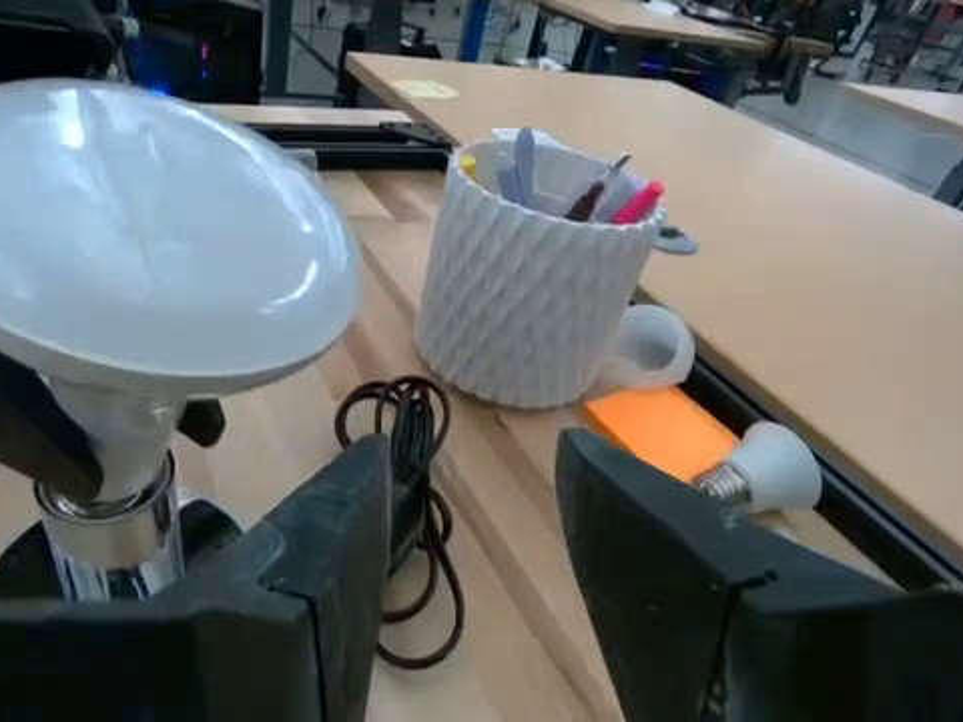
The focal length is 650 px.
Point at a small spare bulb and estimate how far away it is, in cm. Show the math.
Pixel: (765, 478)
Edges: (734, 449), (796, 509)
Size in pixels = √((796 - 734)² + (509 - 449)²) = 86 px
Physical size ≈ 4.1 cm
Depth = focal length · physical size / size in pixels = 650 · 4.1 / 86 = 31.0 cm
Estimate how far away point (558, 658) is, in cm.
26.0
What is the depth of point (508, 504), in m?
0.322
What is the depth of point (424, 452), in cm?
29.5
